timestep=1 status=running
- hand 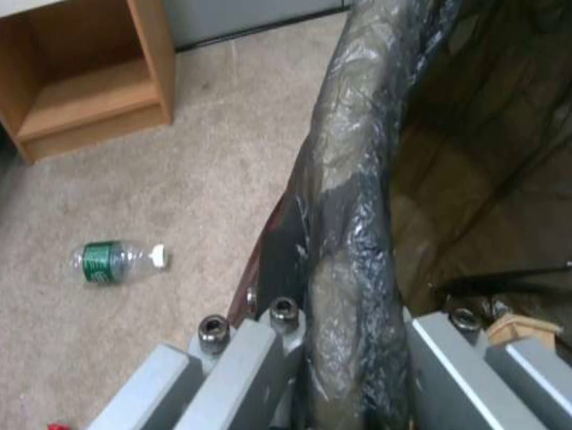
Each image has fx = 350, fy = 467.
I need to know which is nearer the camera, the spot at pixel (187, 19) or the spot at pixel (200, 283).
The spot at pixel (200, 283).
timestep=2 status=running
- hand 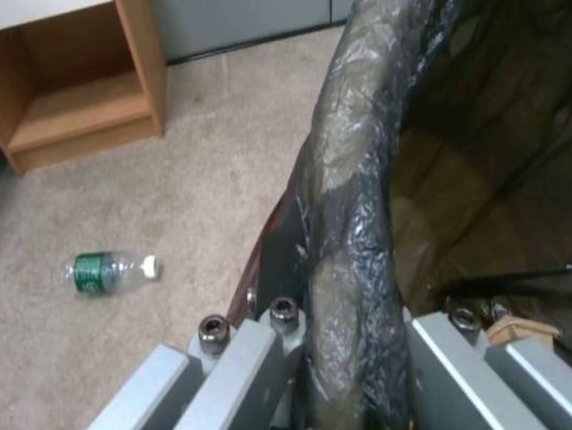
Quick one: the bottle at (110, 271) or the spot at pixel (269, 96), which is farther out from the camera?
The spot at pixel (269, 96).
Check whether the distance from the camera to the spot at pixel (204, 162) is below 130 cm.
Yes.
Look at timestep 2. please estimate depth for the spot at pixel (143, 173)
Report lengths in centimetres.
About 82.1 cm.
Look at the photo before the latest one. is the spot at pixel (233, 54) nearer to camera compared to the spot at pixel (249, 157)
No.
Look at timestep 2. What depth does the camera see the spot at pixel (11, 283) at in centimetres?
About 67.1 cm.
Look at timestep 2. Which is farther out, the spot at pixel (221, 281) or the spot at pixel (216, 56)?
The spot at pixel (216, 56).
